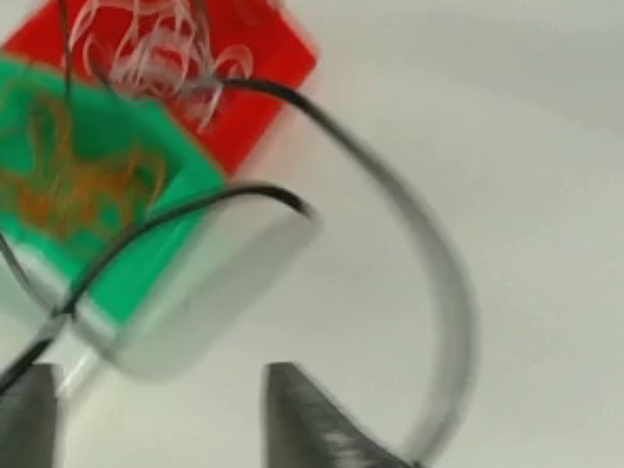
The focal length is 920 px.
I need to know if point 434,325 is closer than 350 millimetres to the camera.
nope
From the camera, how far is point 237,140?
~596 millimetres
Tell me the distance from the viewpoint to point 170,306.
~556 millimetres
